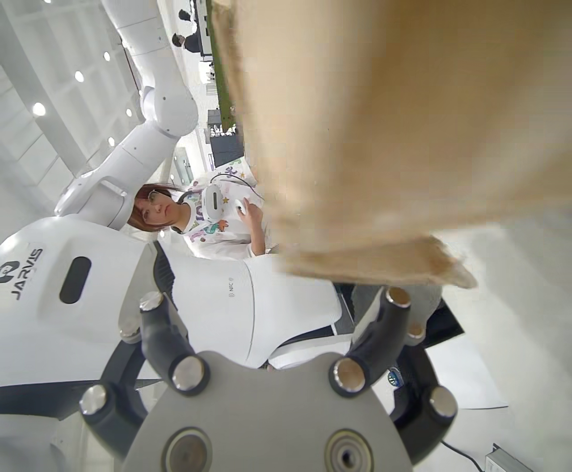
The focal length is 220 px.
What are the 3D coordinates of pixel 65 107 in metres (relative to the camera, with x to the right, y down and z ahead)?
(-4.283, -2.369, 3.947)

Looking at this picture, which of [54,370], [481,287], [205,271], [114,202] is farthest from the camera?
[114,202]

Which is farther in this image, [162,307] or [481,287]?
[481,287]

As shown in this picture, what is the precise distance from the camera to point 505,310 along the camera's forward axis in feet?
0.438

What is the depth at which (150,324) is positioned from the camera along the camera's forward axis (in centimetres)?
7.1

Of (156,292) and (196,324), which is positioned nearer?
(156,292)

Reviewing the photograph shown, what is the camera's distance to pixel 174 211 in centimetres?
90.3

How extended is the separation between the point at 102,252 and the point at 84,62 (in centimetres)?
663.7

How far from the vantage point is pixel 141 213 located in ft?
2.712

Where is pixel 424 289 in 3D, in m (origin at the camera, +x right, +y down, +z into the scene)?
(0.057, 0.025, 0.080)

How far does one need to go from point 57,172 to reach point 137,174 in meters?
5.325

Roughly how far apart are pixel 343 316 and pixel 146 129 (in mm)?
570

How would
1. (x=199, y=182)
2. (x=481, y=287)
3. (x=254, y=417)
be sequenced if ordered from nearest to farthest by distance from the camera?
1. (x=254, y=417)
2. (x=481, y=287)
3. (x=199, y=182)

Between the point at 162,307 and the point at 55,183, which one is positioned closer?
the point at 162,307

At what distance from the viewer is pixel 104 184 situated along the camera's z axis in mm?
453

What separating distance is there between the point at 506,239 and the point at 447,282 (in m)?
0.097

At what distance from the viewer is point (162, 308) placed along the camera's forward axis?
3.01 inches

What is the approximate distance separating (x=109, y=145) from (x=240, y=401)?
6900 mm

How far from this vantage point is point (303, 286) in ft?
1.382

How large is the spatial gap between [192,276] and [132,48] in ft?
1.447

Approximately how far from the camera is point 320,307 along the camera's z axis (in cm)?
40.5

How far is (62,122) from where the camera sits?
393.9 centimetres

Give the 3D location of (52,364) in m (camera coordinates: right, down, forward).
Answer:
(-0.266, 0.164, 0.224)
